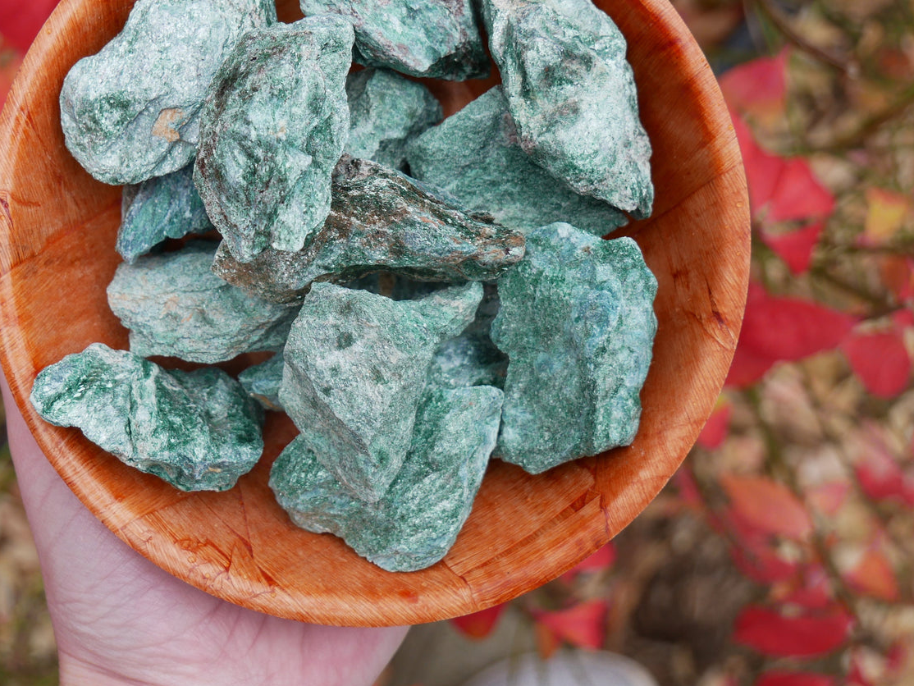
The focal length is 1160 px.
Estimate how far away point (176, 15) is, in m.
0.24
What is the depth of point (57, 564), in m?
0.27
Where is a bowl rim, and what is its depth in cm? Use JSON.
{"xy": [724, 291], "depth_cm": 23.7}
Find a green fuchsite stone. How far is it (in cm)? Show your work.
Pixel: (379, 239)
Endpoints: (216, 258), (519, 234)
Size in the image = √((519 − 216)² + (258 − 234)²) = 304 px
Real size ≈ 6.2 cm
Depth = focal length × real size ÷ size in the image = 1160 × 6.2 ÷ 304 = 23.7 cm
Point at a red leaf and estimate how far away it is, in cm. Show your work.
Pixel: (789, 326)
Endpoints: (743, 322), (848, 331)
Size in the image = √((848 − 743)² + (331 − 322)²) = 105 px
Real size ≈ 2.6 cm
Depth = focal length × real size ÷ size in the image = 1160 × 2.6 ÷ 105 = 28.7 cm
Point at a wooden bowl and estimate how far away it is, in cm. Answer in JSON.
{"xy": [245, 518], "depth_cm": 25.1}
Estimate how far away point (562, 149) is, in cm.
23.8
